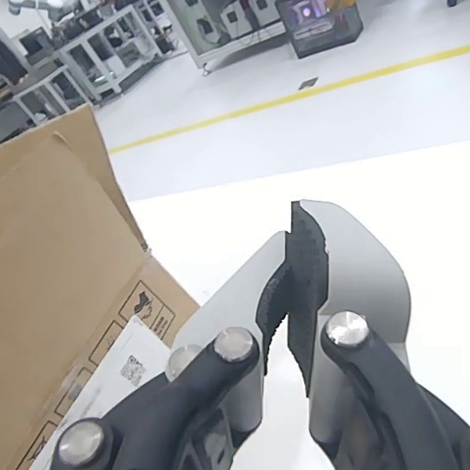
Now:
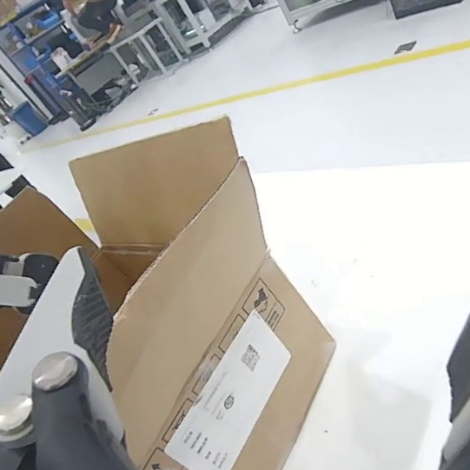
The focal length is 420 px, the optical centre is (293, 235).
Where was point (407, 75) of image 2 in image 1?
[311, 107]
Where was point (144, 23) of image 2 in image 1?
[49, 70]
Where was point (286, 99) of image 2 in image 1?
[198, 137]
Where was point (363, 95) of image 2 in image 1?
[272, 128]
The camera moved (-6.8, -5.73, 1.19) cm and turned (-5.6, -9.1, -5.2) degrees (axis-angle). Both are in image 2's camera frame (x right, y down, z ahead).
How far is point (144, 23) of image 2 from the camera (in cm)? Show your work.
Same point in image 1: (49, 70)
Lens distortion: too large to triangulate
Depth by eye ~ 480.5 cm
